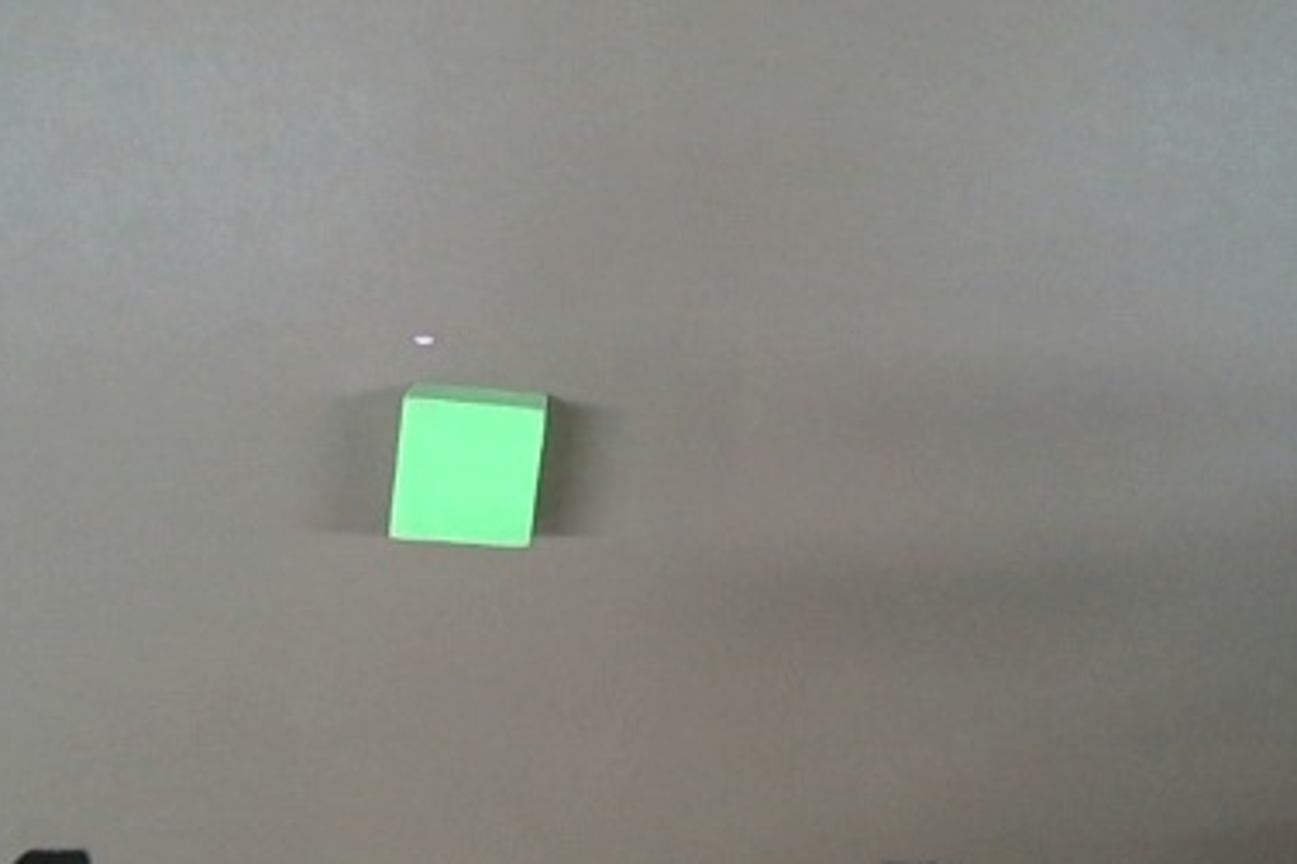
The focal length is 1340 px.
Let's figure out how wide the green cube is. The green cube is approximately 5.8 cm in width.
